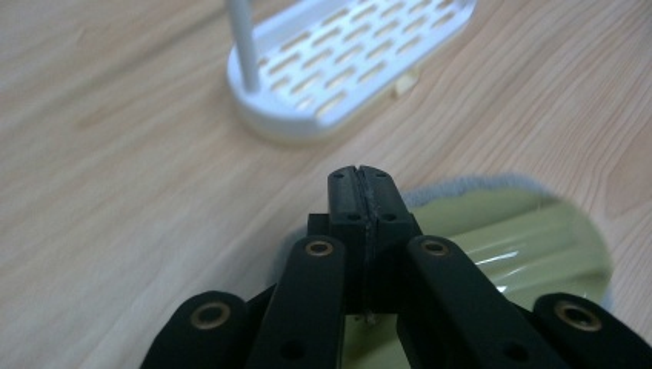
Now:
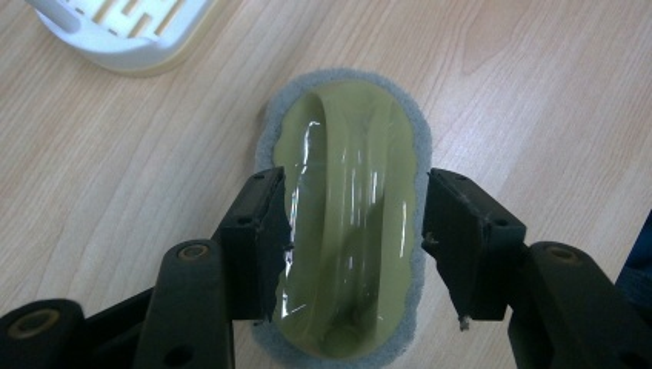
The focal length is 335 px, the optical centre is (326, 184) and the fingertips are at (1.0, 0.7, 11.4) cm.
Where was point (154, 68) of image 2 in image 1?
[301, 142]
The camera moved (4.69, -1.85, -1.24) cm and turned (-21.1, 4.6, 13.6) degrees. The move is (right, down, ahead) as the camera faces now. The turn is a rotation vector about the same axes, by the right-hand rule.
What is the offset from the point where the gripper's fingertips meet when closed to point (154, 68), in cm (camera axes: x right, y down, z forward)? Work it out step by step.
Same point in image 1: (301, 142)
Lens distortion: small
Without the rotation = (301, 142) rotated by (21.1, -4.6, -13.6) degrees = (242, 16)
Parallax in x = 242 − 154 = 88 px
Pixels from centre = 242 − 326 = -84 px
Depth = (focal length × move right − pixels from centre × move ahead) ÷ parallax = (335 × 4.69 − (-84) × (-1.24)) ÷ 88 = (1571.15 − 104.16) ÷ 88 = 1466.99 ÷ 88 = 16.7 cm
Right of the camera = (x − centre x) × depth ÷ focal length = (154 − 326) × 16.7 ÷ 335 = -8.6 cm
Down from the camera = (y − centre y) × depth ÷ focal length = (68 − 184) × 16.7 ÷ 335 = -5.8 cm
From the fingertips = (right, down, depth) − fingertips = (-8.6, -5.8, 16.7) − (1.0, 0.7, 11.4) = (-9.6, -6.5, 5.3) cm
Would closing now pinch that exact spot? no
